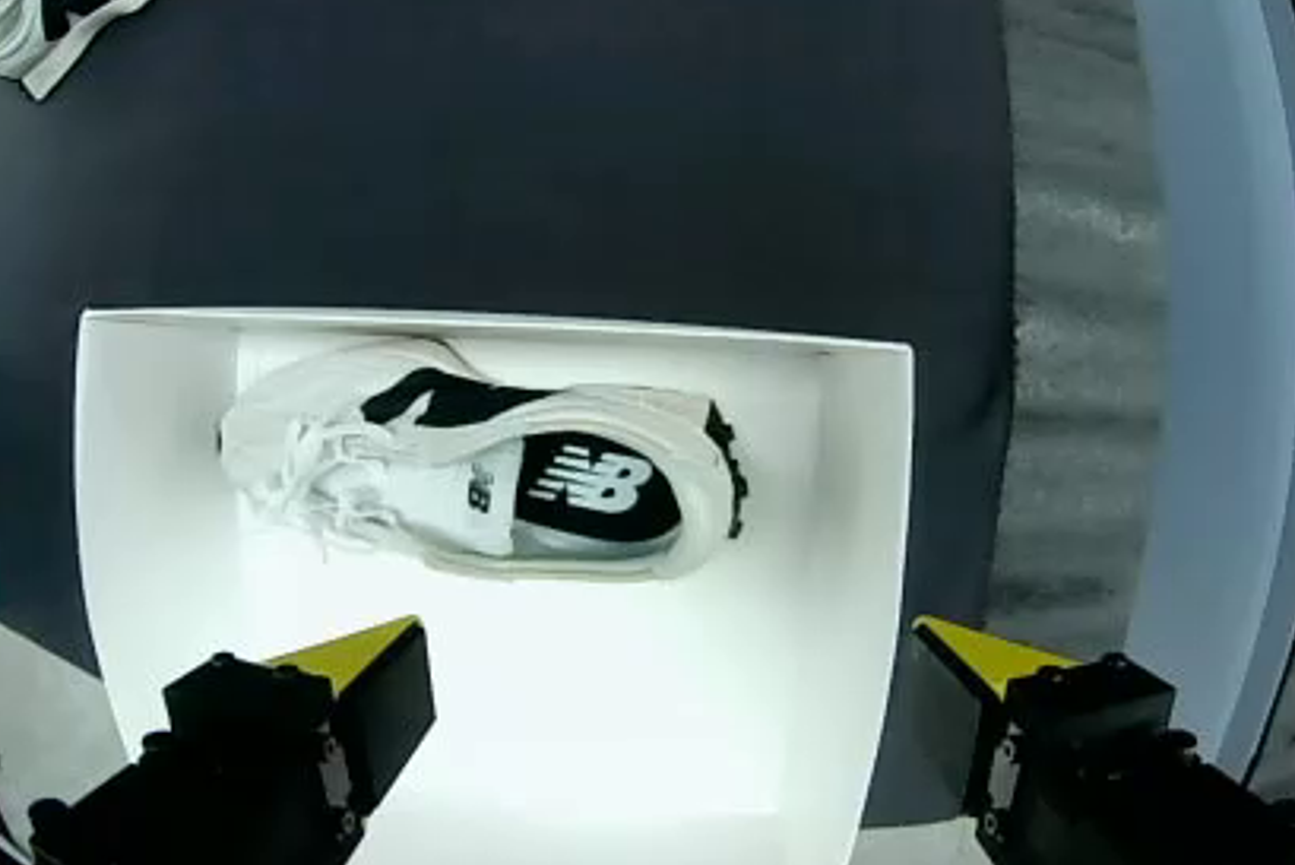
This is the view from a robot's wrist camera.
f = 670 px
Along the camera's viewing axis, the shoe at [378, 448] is twenty-nine centimetres out.
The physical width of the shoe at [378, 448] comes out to nine centimetres.
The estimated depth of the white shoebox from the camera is thirty-seven centimetres.
